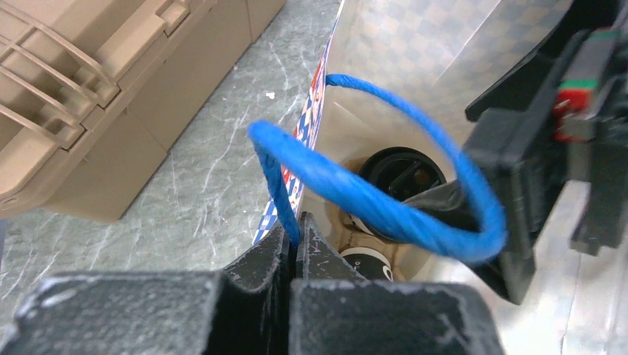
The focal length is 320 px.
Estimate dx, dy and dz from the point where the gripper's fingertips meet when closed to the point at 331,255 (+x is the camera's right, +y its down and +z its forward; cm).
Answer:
(1.1, 0.4, -5.7)

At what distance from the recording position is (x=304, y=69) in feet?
1.512

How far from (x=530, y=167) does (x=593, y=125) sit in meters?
0.021

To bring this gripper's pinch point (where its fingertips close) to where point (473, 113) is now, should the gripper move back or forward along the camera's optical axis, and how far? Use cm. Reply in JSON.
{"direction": "forward", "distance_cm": 7.5}

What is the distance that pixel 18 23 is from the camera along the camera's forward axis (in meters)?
0.200

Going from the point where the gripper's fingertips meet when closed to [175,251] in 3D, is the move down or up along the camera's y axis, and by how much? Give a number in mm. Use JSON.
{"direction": "down", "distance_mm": 66}

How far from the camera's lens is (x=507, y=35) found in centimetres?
20.5

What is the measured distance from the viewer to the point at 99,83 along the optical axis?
9.07 inches

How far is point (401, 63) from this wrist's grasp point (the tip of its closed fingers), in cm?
17.7

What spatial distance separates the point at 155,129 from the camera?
1.131ft

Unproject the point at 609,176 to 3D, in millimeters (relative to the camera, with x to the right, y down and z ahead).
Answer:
(98, -1, 105)

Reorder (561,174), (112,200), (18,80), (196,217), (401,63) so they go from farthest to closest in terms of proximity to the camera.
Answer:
1. (196,217)
2. (112,200)
3. (401,63)
4. (18,80)
5. (561,174)

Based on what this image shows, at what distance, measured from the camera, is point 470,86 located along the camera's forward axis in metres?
0.251

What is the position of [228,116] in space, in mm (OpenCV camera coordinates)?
(-114, -85, 430)

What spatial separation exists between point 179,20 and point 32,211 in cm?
30.1

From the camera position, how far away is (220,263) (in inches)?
14.63

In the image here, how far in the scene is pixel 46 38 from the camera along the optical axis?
20.1 cm

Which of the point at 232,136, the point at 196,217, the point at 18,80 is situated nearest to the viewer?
the point at 18,80

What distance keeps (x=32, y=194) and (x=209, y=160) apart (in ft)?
0.676

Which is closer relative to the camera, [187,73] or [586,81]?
[586,81]

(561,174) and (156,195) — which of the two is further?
(156,195)

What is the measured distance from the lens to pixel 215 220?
387mm

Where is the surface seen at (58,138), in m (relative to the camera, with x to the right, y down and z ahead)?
(-0.172, -0.028, 0.213)

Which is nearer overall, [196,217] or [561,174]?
[561,174]

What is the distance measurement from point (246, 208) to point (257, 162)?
6.2 cm

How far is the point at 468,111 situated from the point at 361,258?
16.8cm

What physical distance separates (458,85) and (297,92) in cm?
24.3
